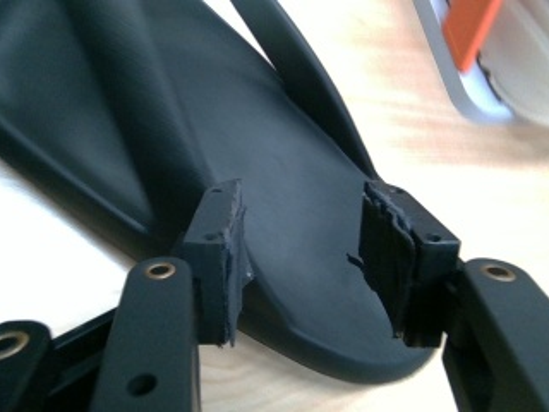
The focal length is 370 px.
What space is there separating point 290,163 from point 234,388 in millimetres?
99

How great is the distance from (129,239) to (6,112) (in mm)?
65

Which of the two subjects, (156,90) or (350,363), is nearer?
(156,90)

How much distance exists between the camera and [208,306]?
7.8 centimetres

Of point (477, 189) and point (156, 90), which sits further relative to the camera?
point (477, 189)

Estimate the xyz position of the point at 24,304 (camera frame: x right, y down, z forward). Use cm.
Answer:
(-9.0, 3.5, 13.1)

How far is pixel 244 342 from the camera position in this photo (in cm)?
15.6

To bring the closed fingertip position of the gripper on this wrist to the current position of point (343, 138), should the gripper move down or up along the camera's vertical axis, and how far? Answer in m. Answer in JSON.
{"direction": "up", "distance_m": 0.035}

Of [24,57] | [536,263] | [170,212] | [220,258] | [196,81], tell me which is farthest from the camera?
[536,263]

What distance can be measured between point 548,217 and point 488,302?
0.804 ft

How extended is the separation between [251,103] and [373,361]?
4.94 inches

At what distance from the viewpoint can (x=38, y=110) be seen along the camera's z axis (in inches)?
5.41

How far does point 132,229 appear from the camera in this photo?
131mm

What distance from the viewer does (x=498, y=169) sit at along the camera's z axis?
9.97 inches

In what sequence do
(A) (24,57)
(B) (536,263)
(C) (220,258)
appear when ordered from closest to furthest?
(C) (220,258), (A) (24,57), (B) (536,263)

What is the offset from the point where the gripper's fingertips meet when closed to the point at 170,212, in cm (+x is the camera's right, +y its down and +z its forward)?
(-4.1, 0.0, 0.8)

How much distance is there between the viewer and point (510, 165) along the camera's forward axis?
259 millimetres

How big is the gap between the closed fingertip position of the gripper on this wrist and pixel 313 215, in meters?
0.054

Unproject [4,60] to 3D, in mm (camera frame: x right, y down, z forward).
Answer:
(-103, -55, 138)

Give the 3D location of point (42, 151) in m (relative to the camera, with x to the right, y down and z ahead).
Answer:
(-0.086, -0.020, 0.135)

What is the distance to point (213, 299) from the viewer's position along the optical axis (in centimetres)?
7.8

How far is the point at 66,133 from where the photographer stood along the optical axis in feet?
0.451

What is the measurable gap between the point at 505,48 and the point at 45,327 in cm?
29.2

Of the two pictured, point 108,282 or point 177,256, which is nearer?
point 177,256

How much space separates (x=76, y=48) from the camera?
0.145 m

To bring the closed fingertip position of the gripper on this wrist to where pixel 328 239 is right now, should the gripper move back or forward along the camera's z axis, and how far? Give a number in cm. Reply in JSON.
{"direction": "forward", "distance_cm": 5.1}

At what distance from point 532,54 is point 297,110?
163 millimetres
